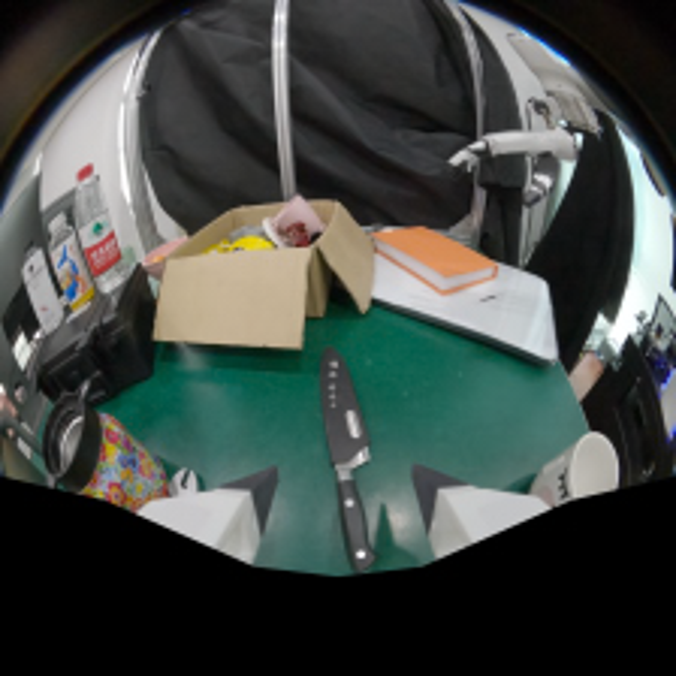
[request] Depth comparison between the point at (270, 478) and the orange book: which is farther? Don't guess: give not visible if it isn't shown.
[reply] orange book
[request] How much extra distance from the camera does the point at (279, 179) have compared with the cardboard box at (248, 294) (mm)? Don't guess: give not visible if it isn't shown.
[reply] 290
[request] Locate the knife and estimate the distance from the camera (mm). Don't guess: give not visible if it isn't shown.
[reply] (345, 454), 232 millimetres
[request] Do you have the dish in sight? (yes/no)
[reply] no
